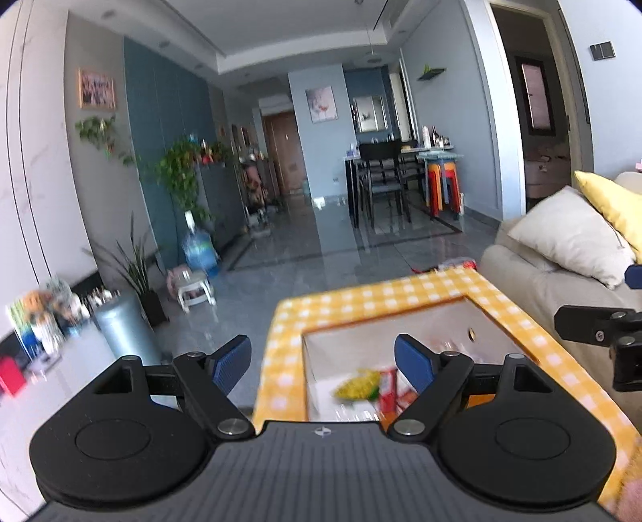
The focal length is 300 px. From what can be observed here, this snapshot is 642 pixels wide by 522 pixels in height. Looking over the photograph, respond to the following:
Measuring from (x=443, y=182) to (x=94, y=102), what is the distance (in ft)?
9.871

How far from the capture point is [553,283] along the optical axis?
2.121ft

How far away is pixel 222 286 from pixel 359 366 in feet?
6.127

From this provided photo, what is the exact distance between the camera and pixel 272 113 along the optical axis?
16.877 ft

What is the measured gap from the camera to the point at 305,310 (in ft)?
2.497

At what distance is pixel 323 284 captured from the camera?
76.03 inches

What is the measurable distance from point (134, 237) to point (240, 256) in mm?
1144

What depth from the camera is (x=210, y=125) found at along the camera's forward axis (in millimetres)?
3559

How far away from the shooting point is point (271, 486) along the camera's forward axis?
43mm

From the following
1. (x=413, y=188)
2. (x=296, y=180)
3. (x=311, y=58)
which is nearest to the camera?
(x=311, y=58)

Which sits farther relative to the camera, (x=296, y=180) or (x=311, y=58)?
(x=296, y=180)

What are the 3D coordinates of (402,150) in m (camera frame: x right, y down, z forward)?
(0.817, -1.207, 2.851)

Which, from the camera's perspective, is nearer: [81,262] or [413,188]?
[81,262]

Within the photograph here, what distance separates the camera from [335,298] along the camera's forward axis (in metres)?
0.796

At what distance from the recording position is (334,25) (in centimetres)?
301.0

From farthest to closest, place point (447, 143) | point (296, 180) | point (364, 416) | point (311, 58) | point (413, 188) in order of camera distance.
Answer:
point (296, 180) > point (413, 188) > point (311, 58) > point (447, 143) > point (364, 416)

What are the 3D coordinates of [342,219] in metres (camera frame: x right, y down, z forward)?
(0.239, -0.577, 3.560)

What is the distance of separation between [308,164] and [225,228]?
2288mm

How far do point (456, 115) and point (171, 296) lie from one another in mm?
3090

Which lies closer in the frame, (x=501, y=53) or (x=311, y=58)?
(x=501, y=53)

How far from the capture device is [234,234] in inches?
130.36

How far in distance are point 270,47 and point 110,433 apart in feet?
15.166

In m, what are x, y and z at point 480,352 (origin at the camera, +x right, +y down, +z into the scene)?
(0.266, 0.142, 0.442)
